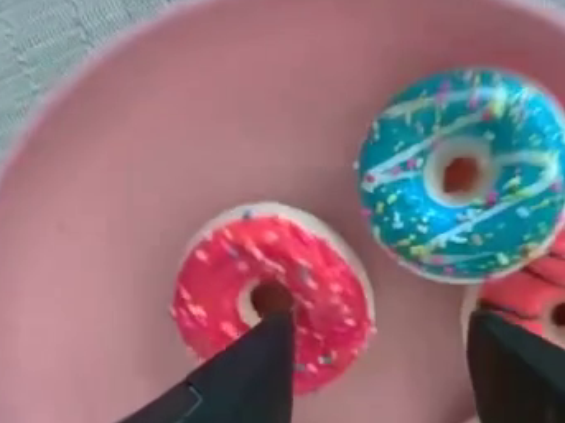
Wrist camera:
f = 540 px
Would pushing the blue-iced donut @ (470, 163) toward the red-iced donut @ (269, 260) send it rightward in this image?
no
To tow the blue-iced donut @ (470, 163) farther from the red-iced donut @ (269, 260), which way should the robot drag it, right or left?
right
